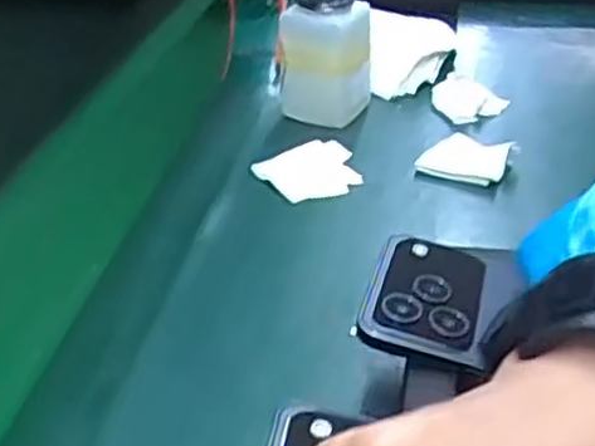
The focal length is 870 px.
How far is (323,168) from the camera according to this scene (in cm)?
55.7

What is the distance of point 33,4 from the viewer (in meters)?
1.03

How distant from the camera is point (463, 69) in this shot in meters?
0.82

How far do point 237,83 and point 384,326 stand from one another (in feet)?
1.10

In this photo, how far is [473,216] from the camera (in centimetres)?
51.1

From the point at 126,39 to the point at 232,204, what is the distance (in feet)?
2.00

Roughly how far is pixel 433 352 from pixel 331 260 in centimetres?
14.0

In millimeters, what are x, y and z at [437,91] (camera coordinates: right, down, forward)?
(103, -97, 631)

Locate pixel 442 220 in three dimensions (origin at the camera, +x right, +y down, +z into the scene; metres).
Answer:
(0.085, -0.001, 0.508)

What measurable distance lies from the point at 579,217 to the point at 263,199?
26.4 cm

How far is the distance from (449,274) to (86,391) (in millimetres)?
173

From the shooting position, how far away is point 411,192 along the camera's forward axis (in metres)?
0.53

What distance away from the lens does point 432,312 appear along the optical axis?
364 mm

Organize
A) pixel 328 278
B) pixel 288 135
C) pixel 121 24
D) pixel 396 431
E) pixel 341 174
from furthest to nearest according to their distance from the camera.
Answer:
pixel 121 24 → pixel 288 135 → pixel 341 174 → pixel 328 278 → pixel 396 431

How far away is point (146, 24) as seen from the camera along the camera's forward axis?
105.8 cm

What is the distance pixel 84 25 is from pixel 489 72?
1.790ft

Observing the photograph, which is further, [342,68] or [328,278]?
[342,68]

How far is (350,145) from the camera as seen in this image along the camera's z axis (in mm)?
576

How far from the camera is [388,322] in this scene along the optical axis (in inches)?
14.16

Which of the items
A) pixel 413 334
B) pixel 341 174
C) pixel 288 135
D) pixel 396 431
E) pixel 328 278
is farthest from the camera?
pixel 288 135

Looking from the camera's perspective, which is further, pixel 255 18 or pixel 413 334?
pixel 255 18

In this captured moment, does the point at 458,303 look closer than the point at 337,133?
Yes

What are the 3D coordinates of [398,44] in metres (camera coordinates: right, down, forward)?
(0.089, -0.158, 0.760)
